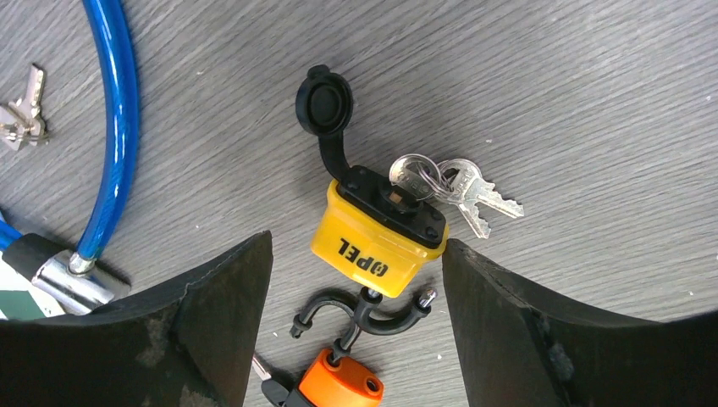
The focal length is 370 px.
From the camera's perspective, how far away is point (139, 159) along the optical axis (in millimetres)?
176

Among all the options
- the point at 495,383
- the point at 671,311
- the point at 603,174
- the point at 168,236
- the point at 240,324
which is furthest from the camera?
the point at 168,236

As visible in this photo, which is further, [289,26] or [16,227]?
[16,227]

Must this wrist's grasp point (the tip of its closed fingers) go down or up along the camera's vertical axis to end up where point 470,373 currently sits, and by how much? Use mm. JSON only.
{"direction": "down", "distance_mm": 36}

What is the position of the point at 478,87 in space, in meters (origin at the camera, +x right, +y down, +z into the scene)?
(0.043, -0.043, 0.133)

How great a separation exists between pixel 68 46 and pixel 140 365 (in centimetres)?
15.8

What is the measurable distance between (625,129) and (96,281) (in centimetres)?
26.5

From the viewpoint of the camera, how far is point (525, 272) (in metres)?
0.166

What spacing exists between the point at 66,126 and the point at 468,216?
193 mm

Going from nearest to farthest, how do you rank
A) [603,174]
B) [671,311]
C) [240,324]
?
1. [240,324]
2. [603,174]
3. [671,311]

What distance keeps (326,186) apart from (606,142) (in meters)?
0.111

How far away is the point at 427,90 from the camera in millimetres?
137

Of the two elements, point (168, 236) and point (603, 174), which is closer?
point (603, 174)

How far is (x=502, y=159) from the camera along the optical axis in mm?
144

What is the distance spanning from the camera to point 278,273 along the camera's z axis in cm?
19.3

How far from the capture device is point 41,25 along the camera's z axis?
15.3cm

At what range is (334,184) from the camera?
0.461 ft

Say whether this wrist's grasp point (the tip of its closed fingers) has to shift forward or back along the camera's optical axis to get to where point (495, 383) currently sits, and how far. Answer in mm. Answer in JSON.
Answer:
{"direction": "back", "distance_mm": 57}

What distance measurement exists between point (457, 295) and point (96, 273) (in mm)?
200

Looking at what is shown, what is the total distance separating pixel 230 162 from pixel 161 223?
6.0cm

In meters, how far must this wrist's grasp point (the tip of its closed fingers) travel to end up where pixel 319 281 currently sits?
0.050

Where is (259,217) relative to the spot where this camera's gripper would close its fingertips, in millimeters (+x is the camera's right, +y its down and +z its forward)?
(-46, -11, 29)

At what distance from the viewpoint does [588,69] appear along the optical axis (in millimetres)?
124

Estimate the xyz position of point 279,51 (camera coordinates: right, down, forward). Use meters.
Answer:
(-0.031, -0.059, 0.140)

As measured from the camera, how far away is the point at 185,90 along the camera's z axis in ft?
0.508

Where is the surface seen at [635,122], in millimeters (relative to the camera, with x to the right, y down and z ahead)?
(98, -29, 129)
